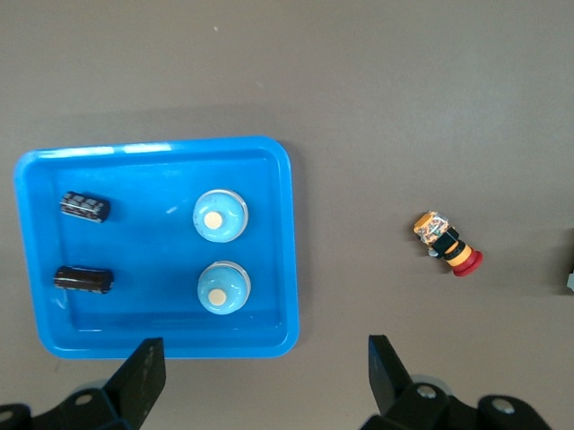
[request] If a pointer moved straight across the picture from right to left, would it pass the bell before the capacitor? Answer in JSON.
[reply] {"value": "yes"}
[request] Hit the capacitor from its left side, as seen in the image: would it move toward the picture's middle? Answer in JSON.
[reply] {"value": "yes"}
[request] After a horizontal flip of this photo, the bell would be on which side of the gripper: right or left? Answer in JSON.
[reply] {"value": "right"}
